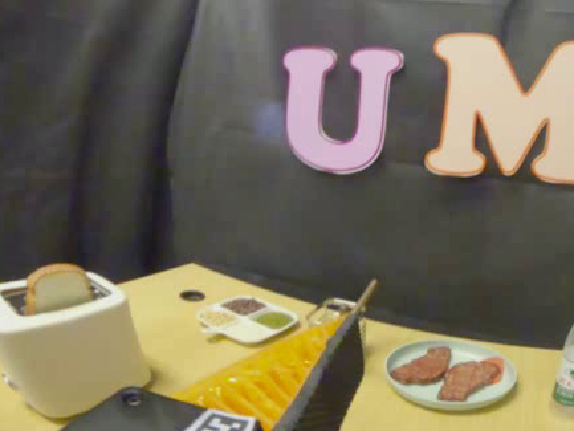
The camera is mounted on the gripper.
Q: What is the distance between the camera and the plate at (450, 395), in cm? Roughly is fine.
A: About 57 centimetres.
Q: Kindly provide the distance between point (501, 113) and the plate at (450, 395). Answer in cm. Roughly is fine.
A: Around 58 centimetres, point to point.
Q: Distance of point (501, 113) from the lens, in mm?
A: Estimated at 714 millimetres.
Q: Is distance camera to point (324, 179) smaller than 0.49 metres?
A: no
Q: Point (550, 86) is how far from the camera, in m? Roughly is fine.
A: 0.65 metres from the camera.
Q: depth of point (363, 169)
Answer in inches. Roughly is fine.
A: 36 inches, roughly.
